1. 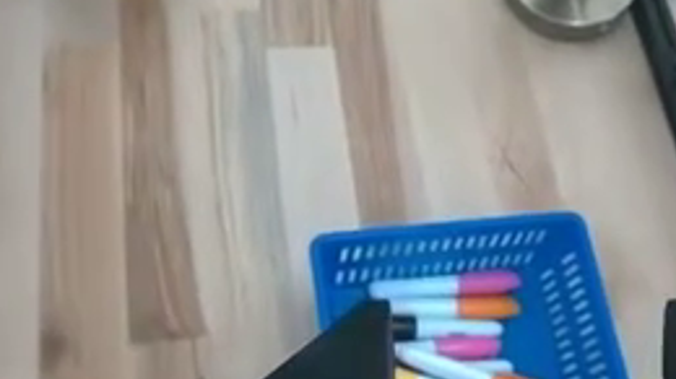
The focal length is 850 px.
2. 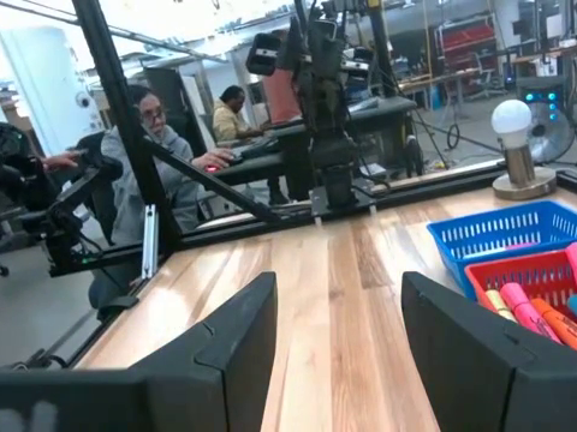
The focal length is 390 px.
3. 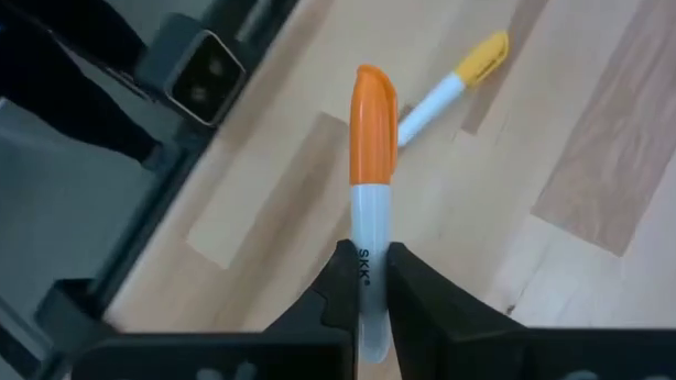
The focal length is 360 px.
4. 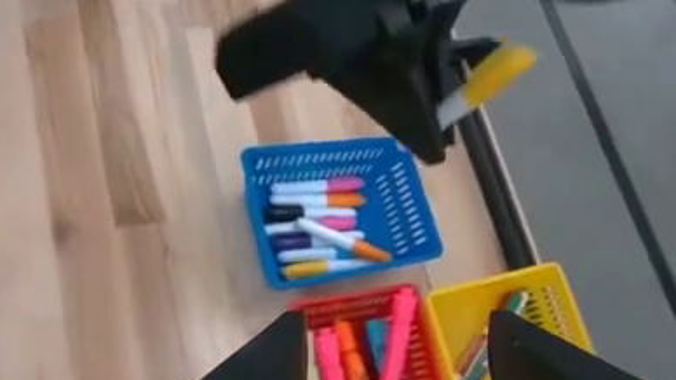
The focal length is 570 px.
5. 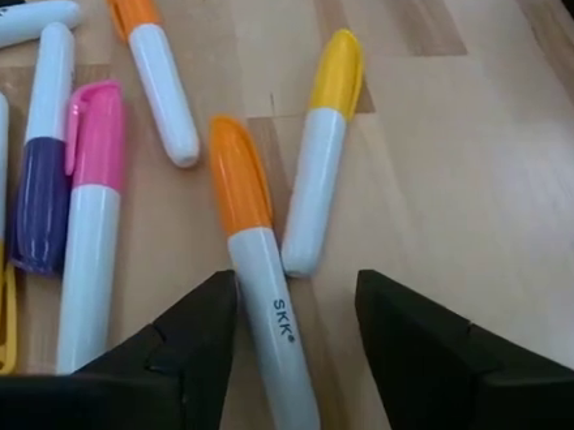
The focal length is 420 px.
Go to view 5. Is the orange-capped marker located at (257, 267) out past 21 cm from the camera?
No
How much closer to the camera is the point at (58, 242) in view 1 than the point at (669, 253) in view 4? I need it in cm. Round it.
150 cm
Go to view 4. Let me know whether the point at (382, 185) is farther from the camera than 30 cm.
Yes
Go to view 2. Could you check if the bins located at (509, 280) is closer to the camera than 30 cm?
No
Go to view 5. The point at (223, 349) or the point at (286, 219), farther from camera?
The point at (286, 219)
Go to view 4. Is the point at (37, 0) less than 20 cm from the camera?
No
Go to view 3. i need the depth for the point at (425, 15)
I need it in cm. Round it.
About 22 cm
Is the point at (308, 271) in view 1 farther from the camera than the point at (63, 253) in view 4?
Yes
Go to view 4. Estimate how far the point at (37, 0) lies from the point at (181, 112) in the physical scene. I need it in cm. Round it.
About 15 cm
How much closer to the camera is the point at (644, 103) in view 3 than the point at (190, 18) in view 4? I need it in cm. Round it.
35 cm
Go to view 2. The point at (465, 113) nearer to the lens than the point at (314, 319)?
No
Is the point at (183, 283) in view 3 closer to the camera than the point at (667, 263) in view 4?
Yes
